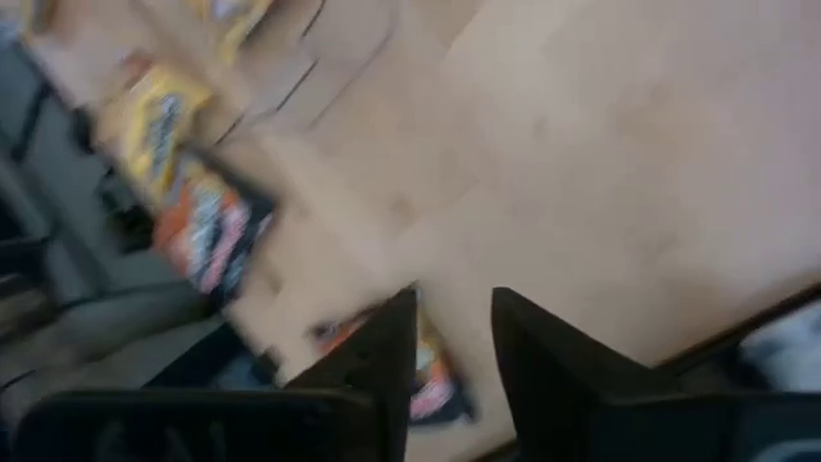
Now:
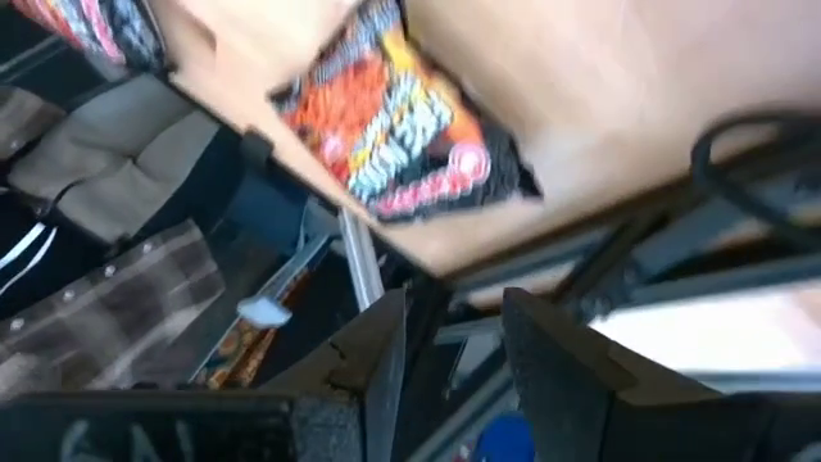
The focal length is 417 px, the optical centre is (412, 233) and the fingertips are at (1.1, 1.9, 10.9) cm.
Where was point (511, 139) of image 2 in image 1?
[462, 381]
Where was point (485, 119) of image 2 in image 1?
[450, 367]
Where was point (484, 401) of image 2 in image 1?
out of view
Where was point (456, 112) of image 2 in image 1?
[435, 360]
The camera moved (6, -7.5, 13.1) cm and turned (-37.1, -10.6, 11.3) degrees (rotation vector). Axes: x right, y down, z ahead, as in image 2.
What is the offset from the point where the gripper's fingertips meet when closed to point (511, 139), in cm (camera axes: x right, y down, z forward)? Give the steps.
Same point in image 1: (462, 381)
Lens distortion: small
Corrected for the turn = (462, 381) rotated by (37.1, 10.6, -11.3) degrees = (546, 80)
Shift in y = 80 − 139 = -59 px
Pixels from centre = 80 − 233 = -153 px
Depth = (focal length × move down − pixels from centre × move ahead) / shift = (417 × (-7.5) − (-153) × 13.1) / (-59) = (-3127.5 − (-2004.3)) / (-59) = -1123.2 / (-59) = 19.0 cm
Right of the camera = (x − centre x) × depth / focal length = (511 − 412) × 19.0 / 417 = 4.5 cm
Down from the camera = (y − centre y) × depth / focal length = (139 − 233) × 19.0 / 417 = -4.3 cm
Offset = (right, down, depth) − fingertips = (4.5, -4.3, 19.0) − (1.1, 1.9, 10.9) = (3.4, -6.2, 8.1) cm
Would the fingertips close on that exact spot? no
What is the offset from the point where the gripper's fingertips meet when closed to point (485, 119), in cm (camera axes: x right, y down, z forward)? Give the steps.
Same point in image 1: (450, 367)
Lens distortion: small
Corrected for the turn = (450, 367) rotated by (37.1, 10.6, -11.3) degrees = (532, 68)
Shift in y = 68 − 119 = -51 px
Pixels from centre = 68 − 233 = -165 px
Depth = (focal length × move down − pixels from centre × move ahead) / shift = (417 × (-7.5) − (-165) × 13.1) / (-51) = (-3127.5 − (-2161.5)) / (-51) = -966 / (-51) = 18.9 cm
Right of the camera = (x − centre x) × depth / focal length = (485 − 412) × 18.9 / 417 = 3.3 cm
Down from the camera = (y − centre y) × depth / focal length = (119 − 233) × 18.9 / 417 = -5.2 cm
Offset = (right, down, depth) − fingertips = (3.3, -5.2, 18.9) − (1.1, 1.9, 10.9) = (2.2, -7.1, 8.0) cm
Would the fingertips close on that exact spot? no
